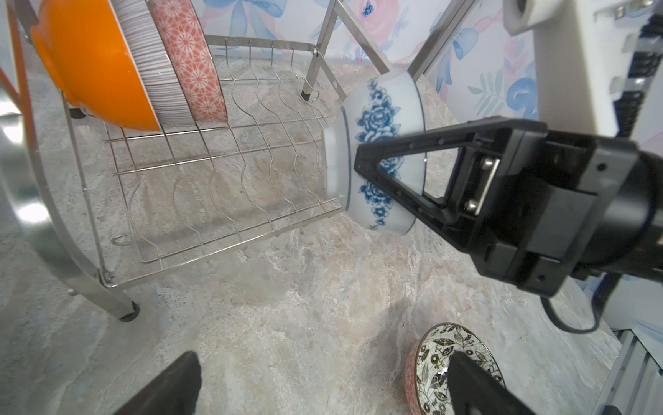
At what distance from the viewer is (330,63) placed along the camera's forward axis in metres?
0.554

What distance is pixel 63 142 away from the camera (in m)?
0.274

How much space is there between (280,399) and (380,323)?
0.138 m

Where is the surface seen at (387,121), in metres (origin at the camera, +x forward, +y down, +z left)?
(0.159, -0.048, -0.034)

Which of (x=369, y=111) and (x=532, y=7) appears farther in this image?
(x=369, y=111)

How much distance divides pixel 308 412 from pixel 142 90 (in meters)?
0.303

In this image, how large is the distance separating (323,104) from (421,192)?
36.5 cm

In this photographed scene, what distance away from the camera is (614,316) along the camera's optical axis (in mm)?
525

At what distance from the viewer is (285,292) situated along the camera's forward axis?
288mm

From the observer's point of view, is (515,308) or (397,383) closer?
(397,383)

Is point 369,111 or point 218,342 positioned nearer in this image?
point 369,111

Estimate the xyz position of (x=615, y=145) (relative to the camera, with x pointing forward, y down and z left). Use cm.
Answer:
(9.5, -2.1, -10.2)

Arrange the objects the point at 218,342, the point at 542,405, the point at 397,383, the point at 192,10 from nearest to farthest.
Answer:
the point at 192,10
the point at 218,342
the point at 397,383
the point at 542,405

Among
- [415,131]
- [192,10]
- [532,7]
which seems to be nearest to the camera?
[532,7]

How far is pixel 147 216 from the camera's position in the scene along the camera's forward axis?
271mm

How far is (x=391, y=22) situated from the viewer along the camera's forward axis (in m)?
0.606

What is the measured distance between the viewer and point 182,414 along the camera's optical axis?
0.076m

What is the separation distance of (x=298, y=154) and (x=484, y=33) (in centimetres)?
56.3

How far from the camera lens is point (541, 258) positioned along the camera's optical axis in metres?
0.110

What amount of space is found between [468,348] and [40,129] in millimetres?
523

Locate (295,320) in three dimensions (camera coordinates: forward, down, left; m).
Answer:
(0.279, 0.116, 0.039)

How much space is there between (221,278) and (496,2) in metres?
0.772

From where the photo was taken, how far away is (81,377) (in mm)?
195
